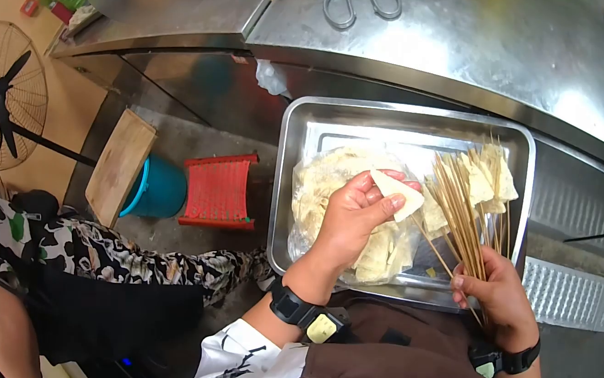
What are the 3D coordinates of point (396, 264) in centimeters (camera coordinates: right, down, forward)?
(14.1, 11.5, 40.0)

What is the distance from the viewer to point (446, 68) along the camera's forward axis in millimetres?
289

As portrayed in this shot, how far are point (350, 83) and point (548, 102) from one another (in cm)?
37.4

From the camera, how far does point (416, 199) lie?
0.294m

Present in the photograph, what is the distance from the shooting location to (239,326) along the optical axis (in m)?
0.324

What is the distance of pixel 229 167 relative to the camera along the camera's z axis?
0.932 meters

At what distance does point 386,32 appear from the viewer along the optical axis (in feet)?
1.068

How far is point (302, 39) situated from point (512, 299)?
0.440 meters

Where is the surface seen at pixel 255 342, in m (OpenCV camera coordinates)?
(-0.058, 0.188, 0.305)

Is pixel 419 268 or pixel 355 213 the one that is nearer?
pixel 355 213

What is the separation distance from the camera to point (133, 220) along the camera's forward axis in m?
1.519

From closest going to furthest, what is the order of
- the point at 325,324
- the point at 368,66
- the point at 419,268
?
the point at 325,324, the point at 419,268, the point at 368,66

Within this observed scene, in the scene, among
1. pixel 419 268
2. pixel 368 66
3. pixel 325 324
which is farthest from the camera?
pixel 368 66

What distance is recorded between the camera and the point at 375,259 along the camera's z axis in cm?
41.7

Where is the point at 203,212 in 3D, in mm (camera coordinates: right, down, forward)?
(-345, 84, 938)

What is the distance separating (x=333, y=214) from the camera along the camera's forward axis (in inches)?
12.04

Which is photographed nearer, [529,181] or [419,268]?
[529,181]

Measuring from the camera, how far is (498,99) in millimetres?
345

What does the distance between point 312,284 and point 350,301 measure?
116 millimetres

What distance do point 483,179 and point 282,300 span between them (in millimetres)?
296

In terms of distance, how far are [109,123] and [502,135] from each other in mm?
1967

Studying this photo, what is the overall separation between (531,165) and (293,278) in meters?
0.359

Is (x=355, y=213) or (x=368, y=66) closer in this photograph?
(x=355, y=213)
